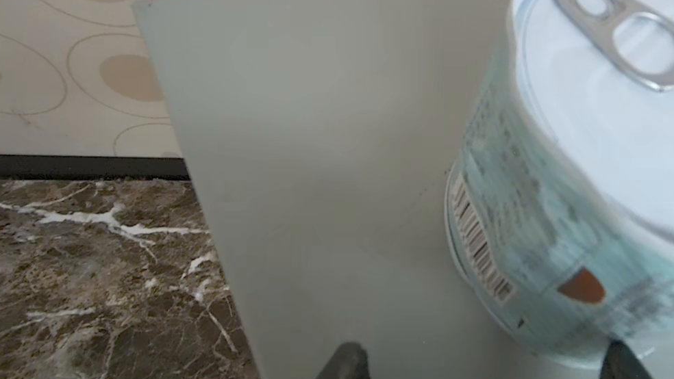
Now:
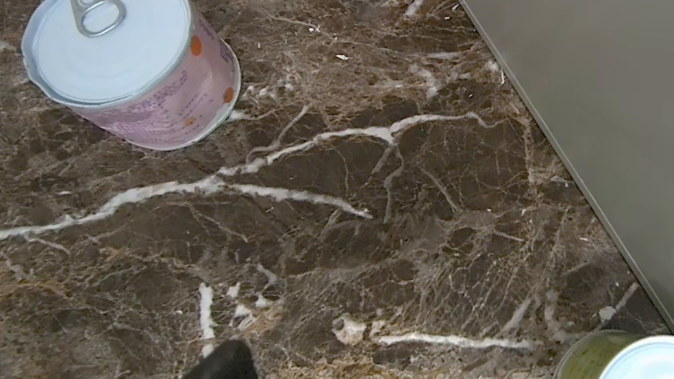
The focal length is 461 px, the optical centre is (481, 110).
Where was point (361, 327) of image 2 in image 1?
out of view
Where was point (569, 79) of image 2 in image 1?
out of view
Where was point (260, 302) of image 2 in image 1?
out of view
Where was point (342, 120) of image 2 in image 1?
out of view
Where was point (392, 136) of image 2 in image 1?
out of view
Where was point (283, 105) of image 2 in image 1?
out of view
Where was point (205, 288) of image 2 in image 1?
out of view
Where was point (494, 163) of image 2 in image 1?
out of view
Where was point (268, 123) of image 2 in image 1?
out of view
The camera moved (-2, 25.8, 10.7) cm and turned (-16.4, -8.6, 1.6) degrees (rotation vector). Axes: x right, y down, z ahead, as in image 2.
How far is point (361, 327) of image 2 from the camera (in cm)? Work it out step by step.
Match in image 1: out of view, so can't triangulate
Estimated depth ≈ 24.2 cm
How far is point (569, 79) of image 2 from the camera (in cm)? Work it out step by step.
Match in image 1: out of view, so can't triangulate
Estimated depth ≈ 22.8 cm
